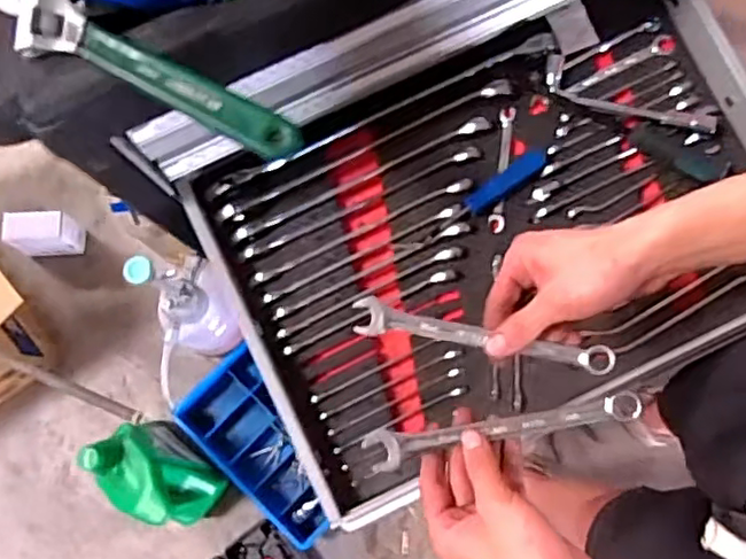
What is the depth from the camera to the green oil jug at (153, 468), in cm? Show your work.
Edges: (118, 426), (208, 517)
Real size across the view: about 23.9 cm
Apparent size = sqrt((208 - 118)^2 + (517 - 426)^2) = 128 px
Focal length: about 700 px
Distance from the camera = focal length * real size / apparent size = 700 * 23.9 / 128 = 130.7 cm
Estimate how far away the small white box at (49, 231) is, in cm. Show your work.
Edges: (0, 234), (87, 234)
Real size across the view: about 18.3 cm
Apparent size = 87 - 0 = 87 px
Distance from the camera = focal length * real size / apparent size = 700 * 18.3 / 87 = 147.2 cm
